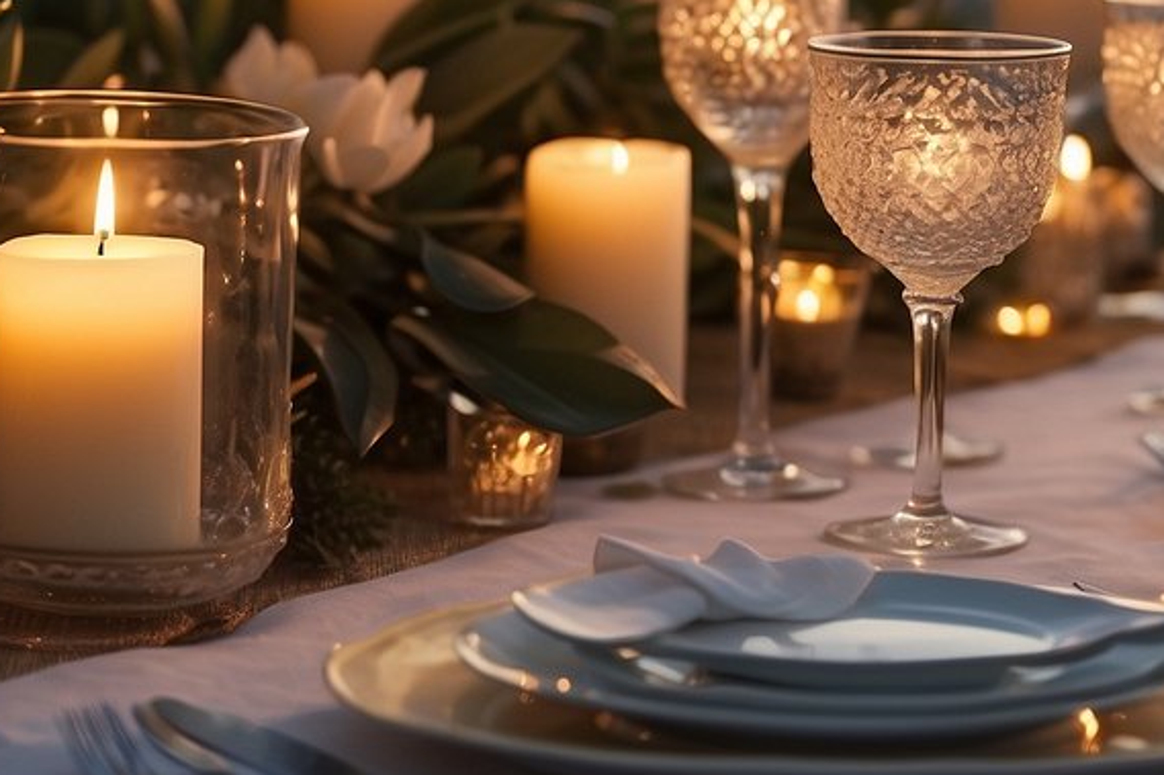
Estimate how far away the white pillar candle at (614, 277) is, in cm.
158.6
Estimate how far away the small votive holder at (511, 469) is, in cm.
143.1
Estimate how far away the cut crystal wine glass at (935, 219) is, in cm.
129.8
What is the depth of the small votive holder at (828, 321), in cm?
177.1
